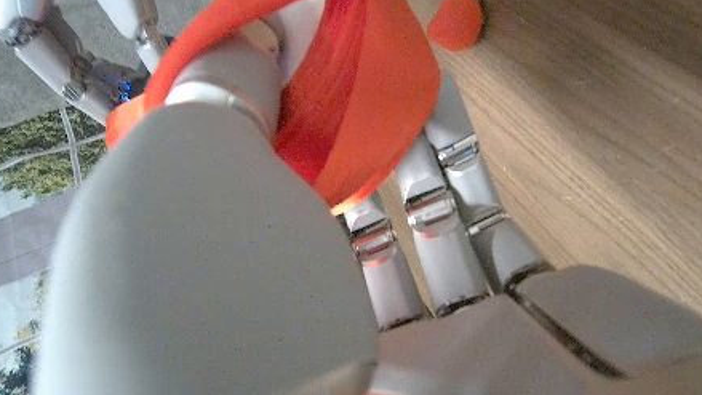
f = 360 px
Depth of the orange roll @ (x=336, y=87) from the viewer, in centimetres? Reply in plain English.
The orange roll @ (x=336, y=87) sits 10.2 centimetres from the camera.
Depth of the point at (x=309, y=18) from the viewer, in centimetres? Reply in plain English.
The point at (x=309, y=18) sits 10.3 centimetres from the camera.
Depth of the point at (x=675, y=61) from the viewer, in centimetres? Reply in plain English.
The point at (x=675, y=61) sits 21.2 centimetres from the camera.
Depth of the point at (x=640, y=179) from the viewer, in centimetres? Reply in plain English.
The point at (x=640, y=179) sits 24.7 centimetres from the camera.
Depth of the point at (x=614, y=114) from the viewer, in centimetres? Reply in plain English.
The point at (x=614, y=114) sits 24.9 centimetres from the camera.
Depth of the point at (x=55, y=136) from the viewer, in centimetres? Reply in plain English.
The point at (x=55, y=136) sits 80.2 centimetres from the camera.
